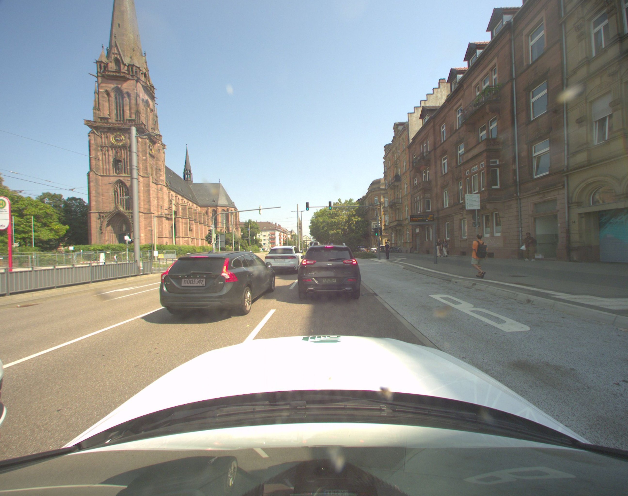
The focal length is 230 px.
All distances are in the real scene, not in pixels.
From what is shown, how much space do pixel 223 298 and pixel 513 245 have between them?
755 inches

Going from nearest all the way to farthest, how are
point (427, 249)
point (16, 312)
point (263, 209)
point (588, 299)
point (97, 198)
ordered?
point (588, 299)
point (16, 312)
point (263, 209)
point (427, 249)
point (97, 198)

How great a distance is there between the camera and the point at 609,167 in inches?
427

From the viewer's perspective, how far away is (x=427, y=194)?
2799 cm

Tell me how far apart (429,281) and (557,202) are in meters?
10.9

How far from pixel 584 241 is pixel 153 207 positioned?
78.4 m

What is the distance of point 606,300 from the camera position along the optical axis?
4.79 m

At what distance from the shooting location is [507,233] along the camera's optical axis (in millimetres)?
16663

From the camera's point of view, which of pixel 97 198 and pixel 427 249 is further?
pixel 97 198

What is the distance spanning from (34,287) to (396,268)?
1642 cm

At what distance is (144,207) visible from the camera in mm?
58101

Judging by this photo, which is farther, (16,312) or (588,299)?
(16,312)

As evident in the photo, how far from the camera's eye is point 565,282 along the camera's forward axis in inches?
295

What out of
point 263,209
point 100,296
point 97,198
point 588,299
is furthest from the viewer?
point 97,198

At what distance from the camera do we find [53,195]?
2444 inches

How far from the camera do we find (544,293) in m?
5.63

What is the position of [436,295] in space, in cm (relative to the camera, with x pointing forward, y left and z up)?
(678, -340, -139)

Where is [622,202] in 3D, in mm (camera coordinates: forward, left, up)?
(10414, -13490, 1930)

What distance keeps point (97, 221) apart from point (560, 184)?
77688mm

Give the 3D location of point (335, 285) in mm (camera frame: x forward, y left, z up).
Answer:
(6409, -475, -1035)

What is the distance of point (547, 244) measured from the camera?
49.0 ft

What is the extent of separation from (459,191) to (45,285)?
28.8 m
